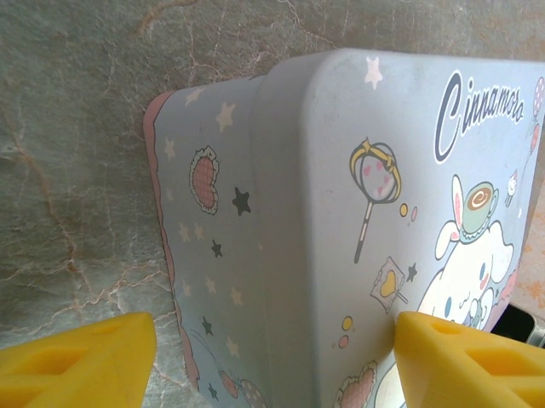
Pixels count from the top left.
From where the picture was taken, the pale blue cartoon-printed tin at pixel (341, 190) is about 2.5 inches away.
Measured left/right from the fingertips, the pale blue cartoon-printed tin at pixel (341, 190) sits 0.5 inches right.
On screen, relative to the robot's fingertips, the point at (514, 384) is lower.
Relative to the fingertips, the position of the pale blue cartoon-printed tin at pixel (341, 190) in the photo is higher.
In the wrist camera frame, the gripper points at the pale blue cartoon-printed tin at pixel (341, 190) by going up.
